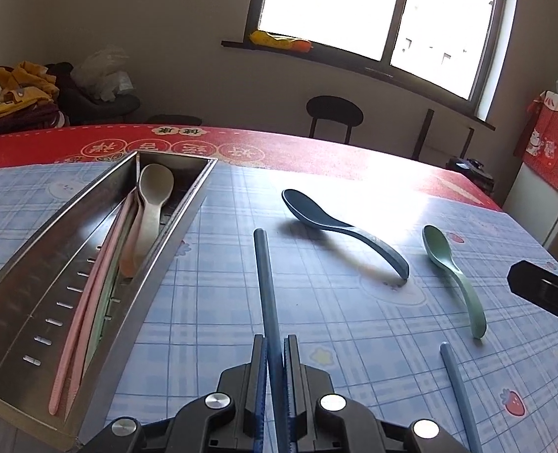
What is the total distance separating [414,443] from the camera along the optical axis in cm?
5.5

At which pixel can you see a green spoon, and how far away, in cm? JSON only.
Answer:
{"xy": [454, 277], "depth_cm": 25.7}

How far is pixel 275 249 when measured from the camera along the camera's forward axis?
0.261 meters

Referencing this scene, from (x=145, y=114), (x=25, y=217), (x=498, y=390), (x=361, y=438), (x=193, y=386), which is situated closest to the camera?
(x=361, y=438)

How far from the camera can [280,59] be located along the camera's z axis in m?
1.146

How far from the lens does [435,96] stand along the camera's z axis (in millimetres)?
1345

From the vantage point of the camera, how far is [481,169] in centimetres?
123.9

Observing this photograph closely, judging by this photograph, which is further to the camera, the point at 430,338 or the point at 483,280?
the point at 483,280

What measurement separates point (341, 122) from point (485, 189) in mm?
736

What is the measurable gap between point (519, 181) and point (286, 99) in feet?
4.968

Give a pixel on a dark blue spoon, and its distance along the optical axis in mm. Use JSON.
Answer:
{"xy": [340, 228], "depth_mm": 284}

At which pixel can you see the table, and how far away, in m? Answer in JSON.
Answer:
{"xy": [375, 331], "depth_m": 0.200}

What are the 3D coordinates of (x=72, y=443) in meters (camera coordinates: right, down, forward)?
(-0.074, 0.074, 0.068)

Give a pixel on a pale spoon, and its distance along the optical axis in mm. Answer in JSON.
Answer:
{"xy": [152, 203], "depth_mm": 245}

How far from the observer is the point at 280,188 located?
373 mm

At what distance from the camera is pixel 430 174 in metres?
0.617

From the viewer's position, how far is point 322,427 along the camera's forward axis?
6.8cm

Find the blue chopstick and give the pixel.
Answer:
[264, 292]

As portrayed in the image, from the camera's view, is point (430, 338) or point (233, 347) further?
point (430, 338)

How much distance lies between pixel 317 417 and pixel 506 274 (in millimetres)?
385

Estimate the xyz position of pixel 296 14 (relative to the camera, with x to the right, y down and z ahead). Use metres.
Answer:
(0.086, -0.997, 1.162)

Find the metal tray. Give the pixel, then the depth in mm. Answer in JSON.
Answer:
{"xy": [129, 308], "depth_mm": 130}

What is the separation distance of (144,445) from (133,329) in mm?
97
